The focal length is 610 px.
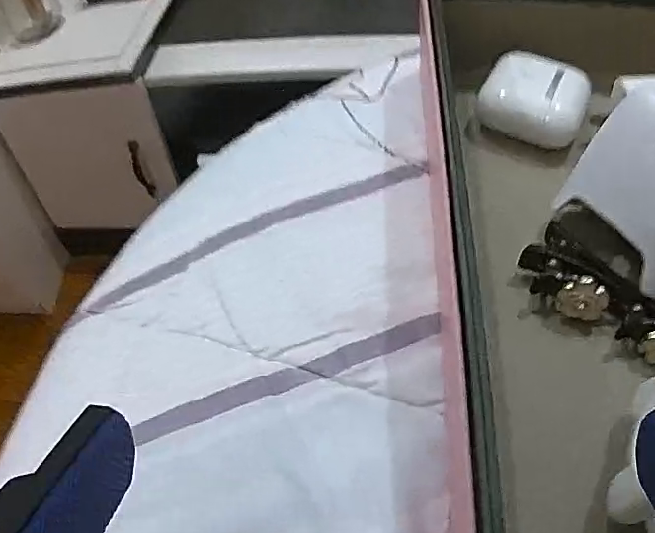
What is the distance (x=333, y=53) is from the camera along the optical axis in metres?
0.79

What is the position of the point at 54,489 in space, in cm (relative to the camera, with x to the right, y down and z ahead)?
(-4.3, 3.5, 8.4)

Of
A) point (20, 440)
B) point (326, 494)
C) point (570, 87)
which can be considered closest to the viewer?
point (326, 494)

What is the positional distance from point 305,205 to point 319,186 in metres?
0.01

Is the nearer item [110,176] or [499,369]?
[499,369]

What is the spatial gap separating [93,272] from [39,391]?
3.322 ft

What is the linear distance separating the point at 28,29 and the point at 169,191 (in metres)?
0.36

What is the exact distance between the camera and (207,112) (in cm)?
84.9

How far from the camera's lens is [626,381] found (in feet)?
0.55

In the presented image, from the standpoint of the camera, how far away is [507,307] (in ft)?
0.62

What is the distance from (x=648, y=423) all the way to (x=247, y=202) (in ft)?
0.54

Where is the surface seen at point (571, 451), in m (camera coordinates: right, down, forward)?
(0.069, 0.054, 0.158)

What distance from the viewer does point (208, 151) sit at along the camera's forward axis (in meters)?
0.92

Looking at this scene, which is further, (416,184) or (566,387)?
(416,184)

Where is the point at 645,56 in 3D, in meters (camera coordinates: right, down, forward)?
(0.145, -0.095, 0.239)

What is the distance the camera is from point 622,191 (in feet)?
0.57

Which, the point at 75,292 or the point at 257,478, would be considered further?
the point at 75,292

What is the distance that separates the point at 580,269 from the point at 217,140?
0.78 metres

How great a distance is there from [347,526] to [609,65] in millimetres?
222

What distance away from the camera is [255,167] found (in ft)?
0.79

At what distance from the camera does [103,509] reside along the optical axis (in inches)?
3.87

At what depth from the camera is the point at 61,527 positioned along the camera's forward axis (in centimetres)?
8.4

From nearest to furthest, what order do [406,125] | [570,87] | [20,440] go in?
[20,440]
[570,87]
[406,125]
